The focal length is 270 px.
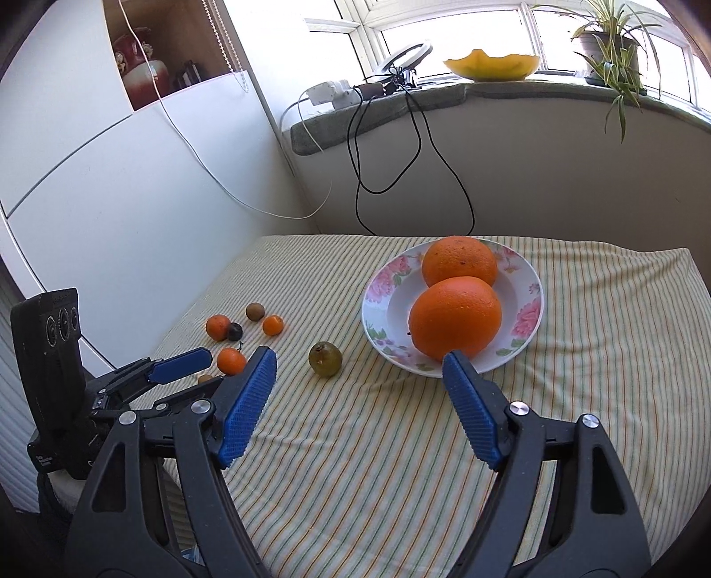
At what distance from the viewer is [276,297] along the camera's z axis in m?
0.395

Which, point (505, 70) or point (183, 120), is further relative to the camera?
point (183, 120)

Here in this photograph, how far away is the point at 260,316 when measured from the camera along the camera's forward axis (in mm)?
364

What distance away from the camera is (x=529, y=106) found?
312 millimetres

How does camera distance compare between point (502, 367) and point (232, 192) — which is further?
point (232, 192)

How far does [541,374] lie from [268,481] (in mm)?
247

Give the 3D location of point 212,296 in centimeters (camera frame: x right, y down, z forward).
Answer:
(-26.9, 2.8, 46.2)

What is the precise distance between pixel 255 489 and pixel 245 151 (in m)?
0.618

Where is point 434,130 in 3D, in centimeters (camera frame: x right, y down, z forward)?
(14.1, -27.3, 42.8)

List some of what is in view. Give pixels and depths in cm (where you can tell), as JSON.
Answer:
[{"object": "flowered white plate", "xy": [378, 311], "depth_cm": 26.8}, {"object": "dark plum", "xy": [235, 331], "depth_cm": 34.0}, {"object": "white cabinet", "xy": [111, 178]}, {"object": "green pear", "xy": [325, 359], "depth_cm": 24.7}]

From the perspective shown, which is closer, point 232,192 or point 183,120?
point 183,120

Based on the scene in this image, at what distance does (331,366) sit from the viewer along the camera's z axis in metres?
0.248

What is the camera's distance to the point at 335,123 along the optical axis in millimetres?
505

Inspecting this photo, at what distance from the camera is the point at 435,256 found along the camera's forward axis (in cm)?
24.7

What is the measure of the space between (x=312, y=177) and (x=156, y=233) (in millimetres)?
386

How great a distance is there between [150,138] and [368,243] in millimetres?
452

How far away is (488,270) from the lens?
22.8 centimetres

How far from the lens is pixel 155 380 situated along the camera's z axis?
18.1cm
